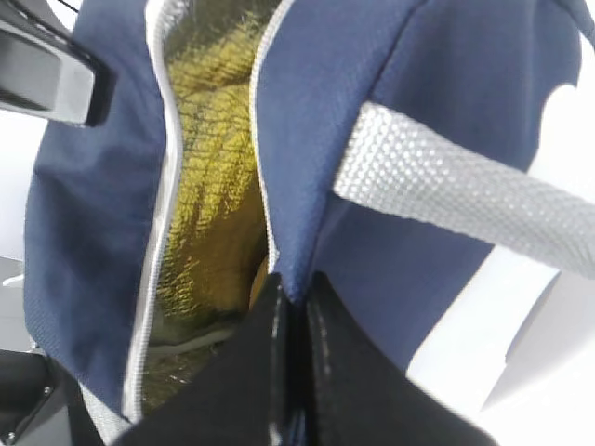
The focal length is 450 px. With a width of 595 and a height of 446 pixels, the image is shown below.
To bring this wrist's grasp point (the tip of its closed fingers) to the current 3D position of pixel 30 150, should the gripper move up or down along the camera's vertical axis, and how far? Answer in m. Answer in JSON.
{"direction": "up", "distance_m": 0.113}

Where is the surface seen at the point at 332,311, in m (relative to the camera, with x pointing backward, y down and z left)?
(-0.094, 0.022, -0.007)

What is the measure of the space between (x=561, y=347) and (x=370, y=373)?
0.872ft

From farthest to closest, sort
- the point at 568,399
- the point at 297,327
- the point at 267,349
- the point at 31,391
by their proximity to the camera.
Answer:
the point at 31,391, the point at 568,399, the point at 297,327, the point at 267,349

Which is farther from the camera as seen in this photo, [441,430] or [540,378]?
[540,378]

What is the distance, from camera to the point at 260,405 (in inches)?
2.51

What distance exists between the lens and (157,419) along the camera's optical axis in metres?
0.06

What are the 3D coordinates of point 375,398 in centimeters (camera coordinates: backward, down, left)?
(-6.6, 2.8, -1.1)

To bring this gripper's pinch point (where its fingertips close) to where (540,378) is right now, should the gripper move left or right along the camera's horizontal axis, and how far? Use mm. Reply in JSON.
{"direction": "right", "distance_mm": 150}

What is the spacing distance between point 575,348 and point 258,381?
0.28 m

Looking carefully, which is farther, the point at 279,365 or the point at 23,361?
the point at 23,361

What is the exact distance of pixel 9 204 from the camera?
737 mm

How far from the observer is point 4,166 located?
70.8 cm

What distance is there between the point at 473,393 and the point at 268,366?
277 mm

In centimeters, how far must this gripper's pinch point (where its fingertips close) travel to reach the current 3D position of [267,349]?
4.1

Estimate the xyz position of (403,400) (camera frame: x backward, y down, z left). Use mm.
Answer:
(-66, 28, -15)

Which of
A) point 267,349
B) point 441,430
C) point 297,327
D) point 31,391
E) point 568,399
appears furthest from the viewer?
point 31,391

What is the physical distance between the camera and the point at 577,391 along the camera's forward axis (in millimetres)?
272

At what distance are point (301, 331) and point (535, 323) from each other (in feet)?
0.82

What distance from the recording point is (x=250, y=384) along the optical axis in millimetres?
70

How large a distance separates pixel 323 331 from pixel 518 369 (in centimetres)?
26.0

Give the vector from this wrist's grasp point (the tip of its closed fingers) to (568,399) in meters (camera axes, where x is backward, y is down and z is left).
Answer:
(-0.153, 0.090, -0.161)

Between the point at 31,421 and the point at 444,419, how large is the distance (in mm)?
585

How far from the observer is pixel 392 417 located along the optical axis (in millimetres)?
61

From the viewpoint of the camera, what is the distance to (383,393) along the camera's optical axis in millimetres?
67

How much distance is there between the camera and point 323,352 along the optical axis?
0.262ft
